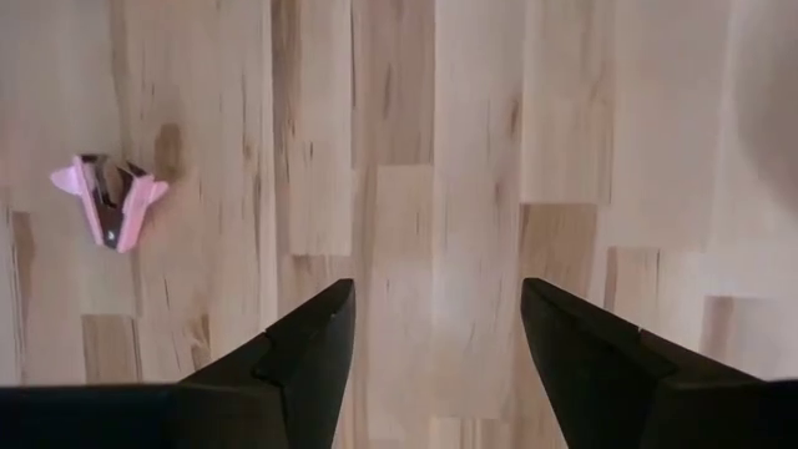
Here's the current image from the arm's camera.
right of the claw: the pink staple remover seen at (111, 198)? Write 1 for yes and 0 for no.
0
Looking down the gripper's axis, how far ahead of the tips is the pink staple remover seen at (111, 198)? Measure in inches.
~4.8 in
